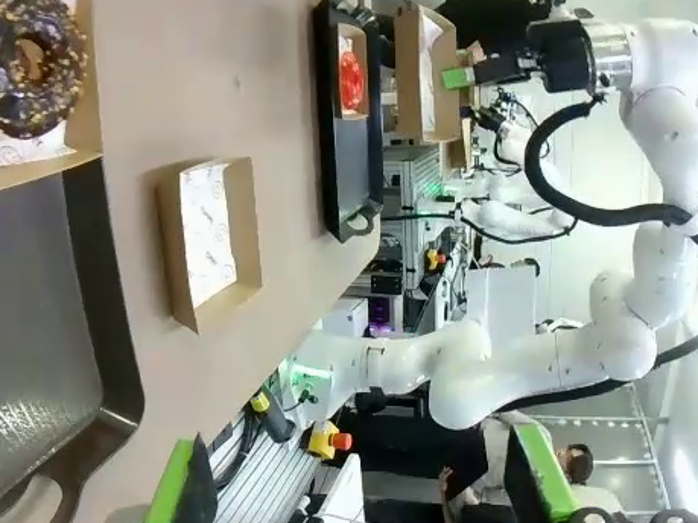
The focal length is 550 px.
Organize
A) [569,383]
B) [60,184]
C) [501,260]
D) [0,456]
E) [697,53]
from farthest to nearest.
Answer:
[501,260] → [569,383] → [697,53] → [60,184] → [0,456]

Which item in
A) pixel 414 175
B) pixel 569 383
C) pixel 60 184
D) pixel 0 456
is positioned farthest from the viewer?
pixel 414 175

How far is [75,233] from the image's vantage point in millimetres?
349

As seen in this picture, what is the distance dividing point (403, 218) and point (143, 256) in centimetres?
214.3

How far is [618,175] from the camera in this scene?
4.102 metres

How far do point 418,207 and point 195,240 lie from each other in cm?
215.0

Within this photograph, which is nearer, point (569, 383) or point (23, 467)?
point (23, 467)

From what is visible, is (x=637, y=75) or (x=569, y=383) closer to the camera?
(x=637, y=75)

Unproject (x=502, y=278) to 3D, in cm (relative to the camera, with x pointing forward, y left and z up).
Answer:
(283.3, -81.1, -9.3)

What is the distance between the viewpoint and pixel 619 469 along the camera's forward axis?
3.954 meters

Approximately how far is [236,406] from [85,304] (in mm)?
270

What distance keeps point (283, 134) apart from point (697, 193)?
0.522 m

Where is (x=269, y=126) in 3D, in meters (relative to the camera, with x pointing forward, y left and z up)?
(0.645, 0.096, 0.161)

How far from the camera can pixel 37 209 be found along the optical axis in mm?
318

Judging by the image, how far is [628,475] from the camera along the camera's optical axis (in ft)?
12.718

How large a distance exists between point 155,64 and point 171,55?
0.084 ft

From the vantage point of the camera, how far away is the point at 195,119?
494mm

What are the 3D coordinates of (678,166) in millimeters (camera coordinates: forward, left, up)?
(560, -386, 113)

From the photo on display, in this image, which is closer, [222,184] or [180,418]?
[180,418]

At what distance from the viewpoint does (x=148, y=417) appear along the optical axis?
440 mm

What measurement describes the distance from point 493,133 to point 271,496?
2.359m

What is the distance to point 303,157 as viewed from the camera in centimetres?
74.7

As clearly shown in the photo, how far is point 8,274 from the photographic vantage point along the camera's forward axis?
29.6 centimetres
